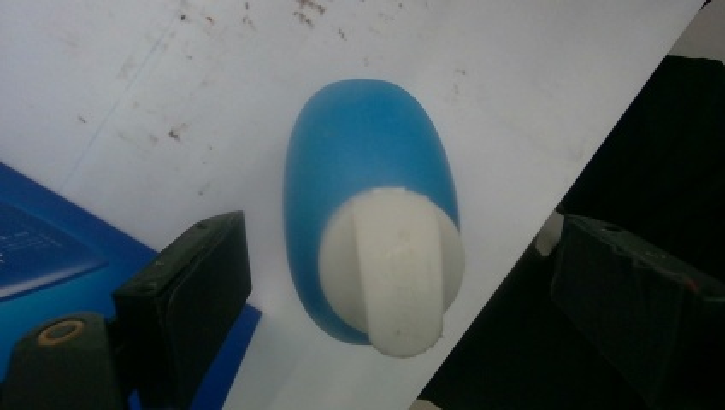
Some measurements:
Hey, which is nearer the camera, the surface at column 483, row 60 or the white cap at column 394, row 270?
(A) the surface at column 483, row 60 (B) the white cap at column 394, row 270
B
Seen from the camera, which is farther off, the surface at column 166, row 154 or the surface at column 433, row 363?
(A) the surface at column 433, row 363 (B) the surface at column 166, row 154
A
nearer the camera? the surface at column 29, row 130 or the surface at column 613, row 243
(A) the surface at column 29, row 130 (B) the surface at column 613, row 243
B
